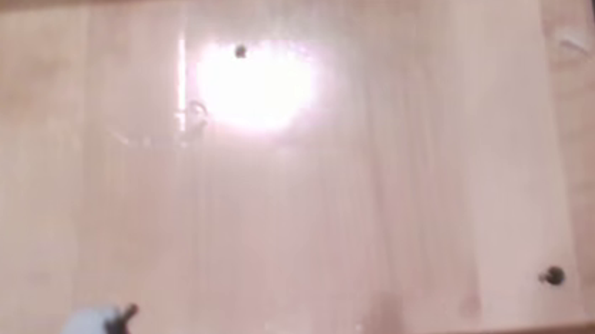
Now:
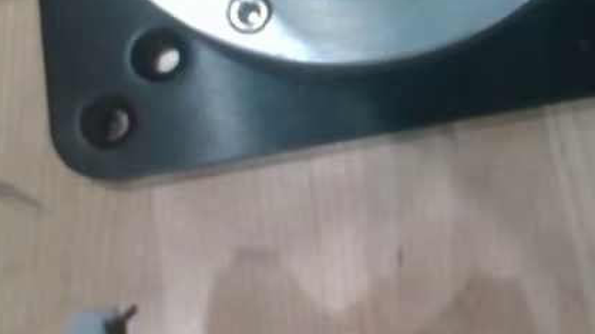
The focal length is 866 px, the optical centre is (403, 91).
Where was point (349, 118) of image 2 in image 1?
out of view
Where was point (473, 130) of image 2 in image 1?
out of view
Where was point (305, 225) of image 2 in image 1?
out of view
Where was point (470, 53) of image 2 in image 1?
out of view
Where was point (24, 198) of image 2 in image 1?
[578, 48]
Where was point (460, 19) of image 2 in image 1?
out of view
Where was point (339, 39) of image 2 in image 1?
out of view
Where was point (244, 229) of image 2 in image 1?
out of view
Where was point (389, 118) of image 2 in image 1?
out of view
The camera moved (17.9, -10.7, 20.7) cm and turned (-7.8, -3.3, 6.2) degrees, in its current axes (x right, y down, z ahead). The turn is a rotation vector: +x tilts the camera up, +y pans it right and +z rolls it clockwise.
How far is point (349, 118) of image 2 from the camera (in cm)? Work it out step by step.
Same point in image 1: out of view, so can't triangulate
Depth by eye ≈ 17.9 cm
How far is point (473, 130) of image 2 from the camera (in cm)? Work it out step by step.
Same point in image 1: out of view, so can't triangulate
Depth by eye ≈ 18.1 cm
